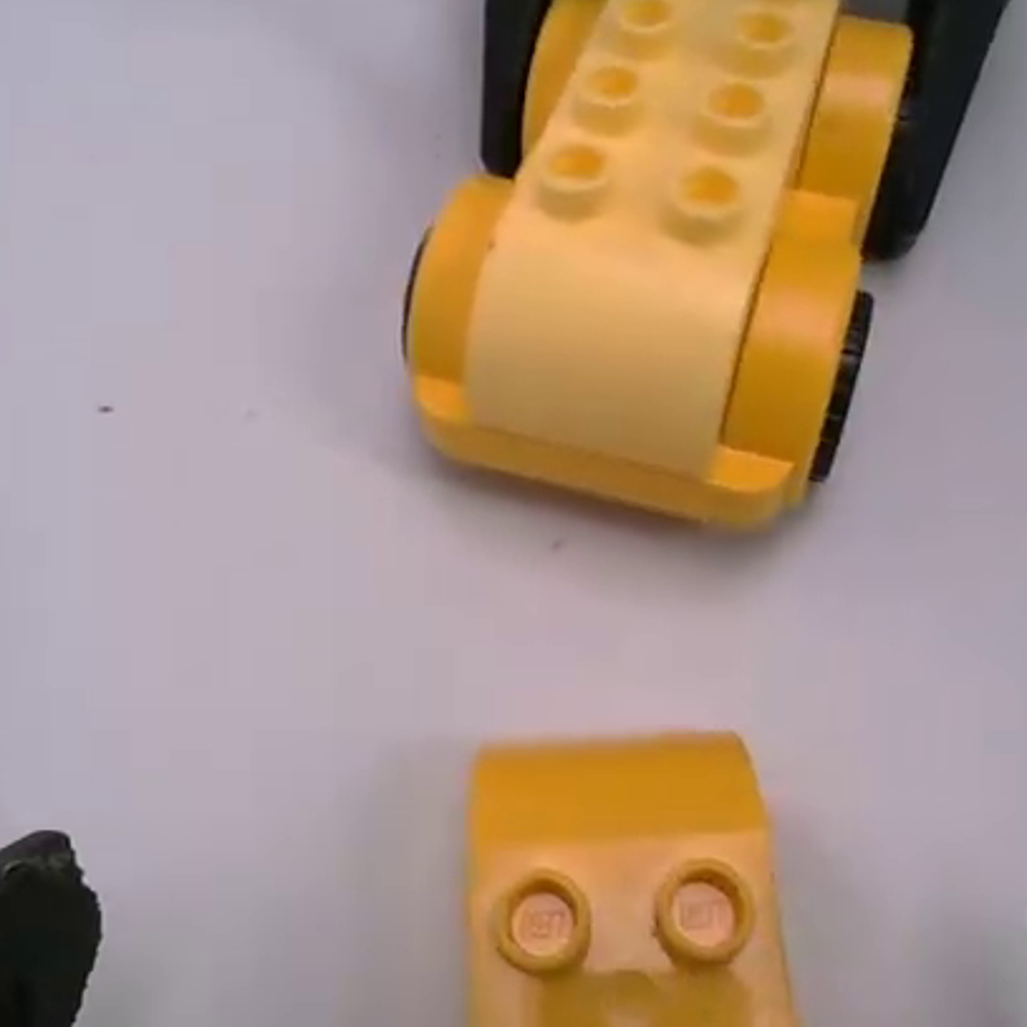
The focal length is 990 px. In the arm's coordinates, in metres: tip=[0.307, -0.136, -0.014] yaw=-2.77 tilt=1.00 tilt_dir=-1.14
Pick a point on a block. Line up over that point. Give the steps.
Block: at (624, 1010)
Going straight down, the gripper lands at: (564, 901)
Gap right in the picture ~ 0.006 m
Gap up in the picture ~ -0.010 m
Picture right, in the arm's axes = (cos(yaw), sin(yaw)) = (cos(-2.77), sin(-2.77)) = (-0.932, -0.363)
Picture up, in the arm's axes = (-sin(yaw), cos(yaw)) = (0.363, -0.932)
Move = gap right * picture right + gap up * picture up = 0.006 * (-0.932, -0.363) + (-0.010) * (0.363, -0.932) = (-0.009, 0.007) m
Goal = tip + move = (0.307, -0.136) + (-0.009, 0.007) = (0.298, -0.129) m
Length of the move = sqrt((-0.009)**2 + 0.007**2) = 0.011 m
Already lined up (within 0.02 m)? 0.011 < 0.02, so yes
